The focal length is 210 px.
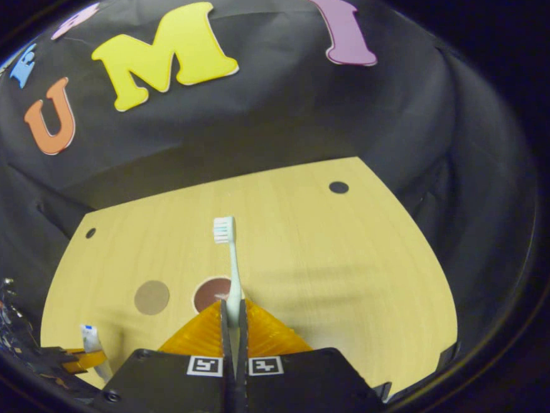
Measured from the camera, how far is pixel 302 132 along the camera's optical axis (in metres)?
0.561

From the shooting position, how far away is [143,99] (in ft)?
1.306

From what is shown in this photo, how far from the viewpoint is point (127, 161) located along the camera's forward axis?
0.510 metres

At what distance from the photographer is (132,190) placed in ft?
1.975

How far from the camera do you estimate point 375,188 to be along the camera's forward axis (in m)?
0.545

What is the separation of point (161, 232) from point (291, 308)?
422 millimetres

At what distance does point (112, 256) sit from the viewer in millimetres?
445

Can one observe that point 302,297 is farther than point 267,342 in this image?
Yes

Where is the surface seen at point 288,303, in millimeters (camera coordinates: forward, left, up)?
(332, -32, -198)

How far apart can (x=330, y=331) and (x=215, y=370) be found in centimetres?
30.7

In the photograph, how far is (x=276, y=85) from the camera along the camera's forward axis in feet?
1.421

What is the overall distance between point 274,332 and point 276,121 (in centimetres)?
54.9

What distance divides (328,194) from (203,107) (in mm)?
428

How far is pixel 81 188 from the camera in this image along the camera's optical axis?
0.529 meters

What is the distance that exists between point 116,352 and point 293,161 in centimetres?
78.7

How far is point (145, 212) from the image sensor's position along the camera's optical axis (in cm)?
59.1

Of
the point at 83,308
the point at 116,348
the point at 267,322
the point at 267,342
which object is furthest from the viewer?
the point at 83,308

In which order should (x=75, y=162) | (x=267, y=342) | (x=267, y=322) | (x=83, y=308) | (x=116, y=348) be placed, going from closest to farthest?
(x=267, y=342), (x=267, y=322), (x=116, y=348), (x=83, y=308), (x=75, y=162)

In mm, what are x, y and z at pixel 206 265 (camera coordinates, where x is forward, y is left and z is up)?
(414, 148, -150)

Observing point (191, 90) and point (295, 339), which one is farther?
point (191, 90)

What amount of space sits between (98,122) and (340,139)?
0.770 meters

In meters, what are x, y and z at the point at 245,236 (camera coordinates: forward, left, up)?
(0.472, 0.068, -0.080)

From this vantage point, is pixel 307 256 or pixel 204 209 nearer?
pixel 307 256
